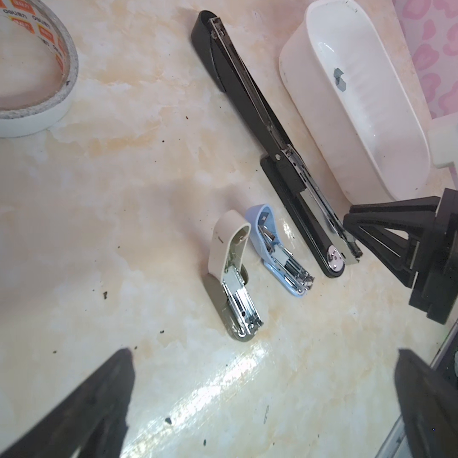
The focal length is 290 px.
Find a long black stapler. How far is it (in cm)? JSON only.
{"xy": [333, 246], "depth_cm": 32.7}
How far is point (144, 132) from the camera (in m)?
0.233
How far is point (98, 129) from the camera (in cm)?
21.3
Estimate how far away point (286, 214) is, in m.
0.310
